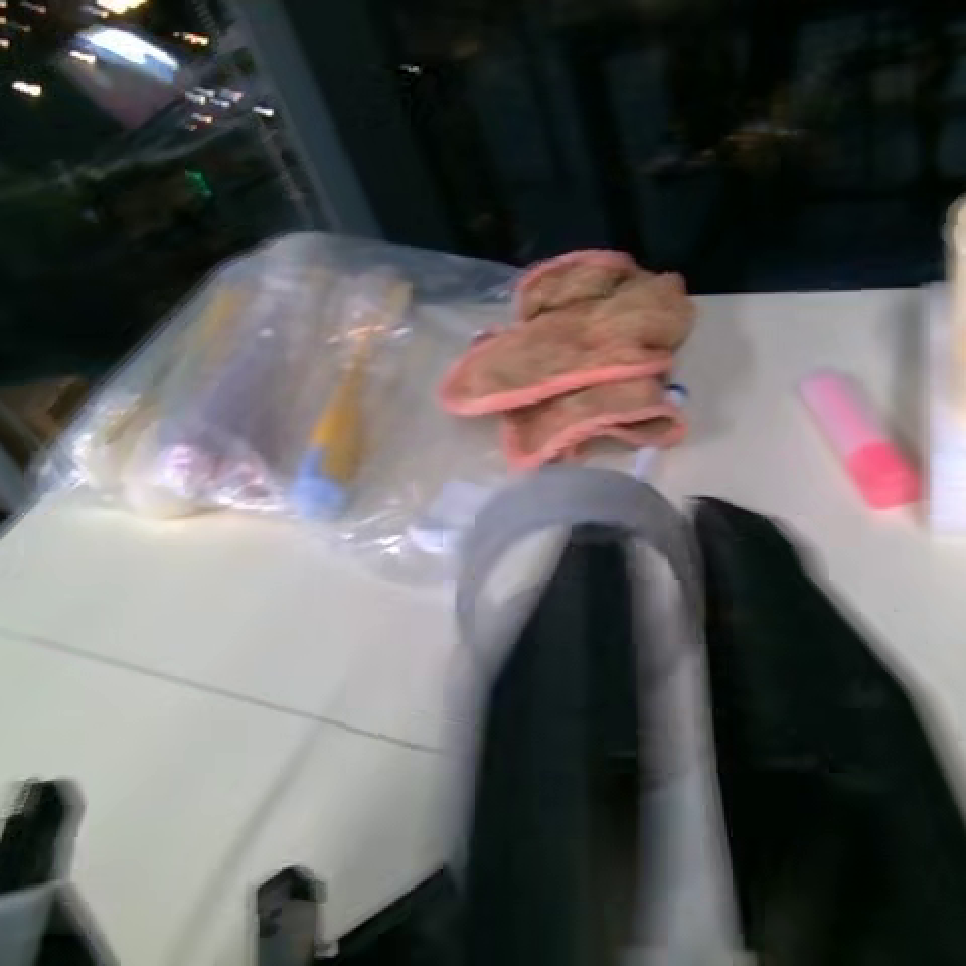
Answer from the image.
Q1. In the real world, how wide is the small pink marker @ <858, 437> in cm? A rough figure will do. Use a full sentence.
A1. To grasp the small pink marker @ <858, 437>, the gripper must open about 3cm.

